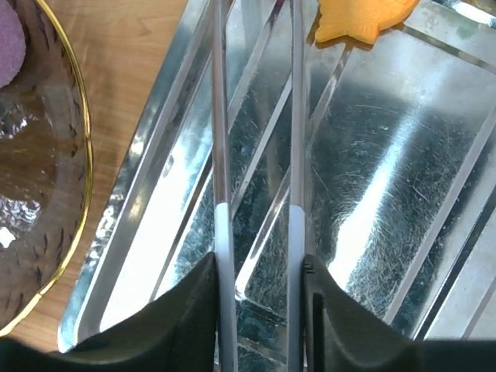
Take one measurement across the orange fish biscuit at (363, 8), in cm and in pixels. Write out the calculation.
Actual size ≈ 4.8 cm
Endpoints: (319, 8), (414, 8)
Size in the image = 414 - 319 = 95 px
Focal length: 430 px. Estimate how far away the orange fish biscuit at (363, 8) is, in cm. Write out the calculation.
Depth = focal length · actual size / size in the image = 430 · 4.8 / 95 = 21.7 cm
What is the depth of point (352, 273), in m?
0.245
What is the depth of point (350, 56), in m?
0.232
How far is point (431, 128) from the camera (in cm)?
23.3
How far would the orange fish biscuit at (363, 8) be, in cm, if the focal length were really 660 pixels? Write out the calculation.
Depth = focal length · actual size / size in the image = 660 · 4.8 / 95 = 33.3 cm
